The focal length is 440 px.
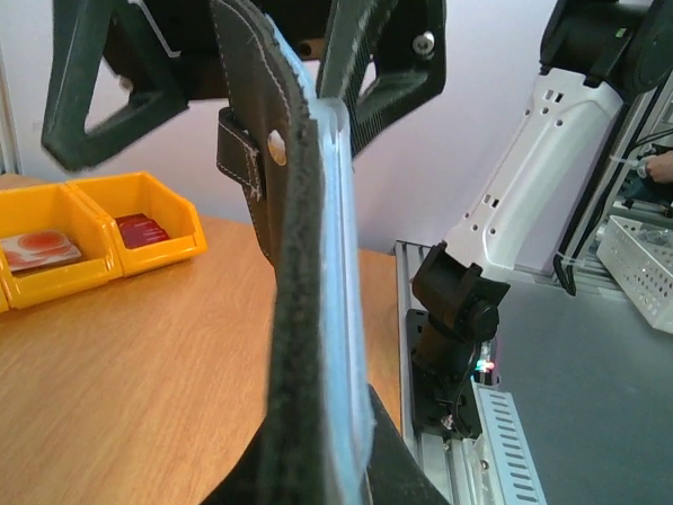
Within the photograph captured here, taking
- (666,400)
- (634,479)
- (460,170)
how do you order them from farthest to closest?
(460,170) > (666,400) > (634,479)

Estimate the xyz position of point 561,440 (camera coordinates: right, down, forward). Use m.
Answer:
(0.236, 0.196, 0.464)

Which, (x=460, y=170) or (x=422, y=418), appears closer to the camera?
(x=422, y=418)

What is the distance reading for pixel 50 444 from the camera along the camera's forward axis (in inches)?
14.08

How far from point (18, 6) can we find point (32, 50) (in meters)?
0.061

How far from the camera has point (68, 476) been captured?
13.32 inches

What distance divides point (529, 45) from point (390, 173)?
0.269 m

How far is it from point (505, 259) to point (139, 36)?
359mm

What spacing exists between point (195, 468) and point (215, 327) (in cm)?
18.1

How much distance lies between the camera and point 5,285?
44.4 centimetres

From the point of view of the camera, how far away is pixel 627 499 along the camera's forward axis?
416 mm

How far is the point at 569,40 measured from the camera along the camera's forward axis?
14.68 inches

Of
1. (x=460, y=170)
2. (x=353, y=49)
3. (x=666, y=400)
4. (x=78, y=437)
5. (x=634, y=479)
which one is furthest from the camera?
(x=460, y=170)

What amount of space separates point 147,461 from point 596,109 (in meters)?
0.477

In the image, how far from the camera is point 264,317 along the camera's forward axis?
55.3 cm

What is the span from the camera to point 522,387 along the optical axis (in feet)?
1.718

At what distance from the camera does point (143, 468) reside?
14.03 inches

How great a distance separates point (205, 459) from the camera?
374 millimetres

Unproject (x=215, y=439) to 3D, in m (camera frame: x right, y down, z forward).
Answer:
(-0.109, 0.168, 0.393)

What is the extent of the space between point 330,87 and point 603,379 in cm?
60.5

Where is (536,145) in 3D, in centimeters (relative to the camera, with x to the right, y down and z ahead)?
(17.6, -9.4, 39.3)

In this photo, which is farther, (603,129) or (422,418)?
(422,418)

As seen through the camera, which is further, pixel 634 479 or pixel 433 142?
pixel 433 142
